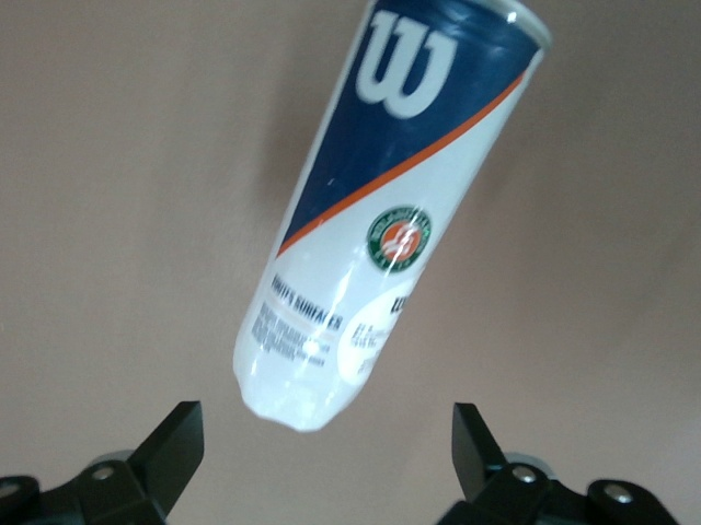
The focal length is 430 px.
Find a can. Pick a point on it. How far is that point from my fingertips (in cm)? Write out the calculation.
Where the fingertips would meet: pixel (327, 427), depth ~ 16.4 cm
Can: pixel (436, 73), depth ~ 14.8 cm
Ahead = object depth - fingertip depth = 14.8 - 16.4 = -1.6 cm
Right of the fingertips ~ 3.9 cm
Down from the fingertips ~ -13.0 cm
Total distance = sqrt(ahead**2 + right**2 + down**2) = sqrt((-1.6)**2 + 3.9**2 + (-13.0)**2) = 13.7 cm
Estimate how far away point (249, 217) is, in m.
0.244
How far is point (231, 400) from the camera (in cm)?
29.2
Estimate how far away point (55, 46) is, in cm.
21.2
